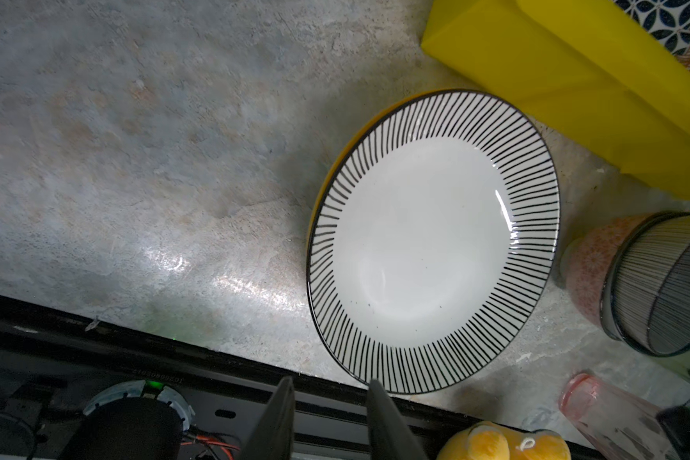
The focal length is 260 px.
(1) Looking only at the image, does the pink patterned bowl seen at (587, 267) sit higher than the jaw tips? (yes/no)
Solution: Yes.
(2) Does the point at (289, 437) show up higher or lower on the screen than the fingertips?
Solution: Lower.
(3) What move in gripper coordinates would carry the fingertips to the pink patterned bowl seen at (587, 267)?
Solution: Right by 23.5 centimeters / down by 3.8 centimeters / forward by 13.7 centimeters.
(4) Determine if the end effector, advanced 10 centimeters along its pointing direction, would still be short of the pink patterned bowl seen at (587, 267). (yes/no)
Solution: Yes.
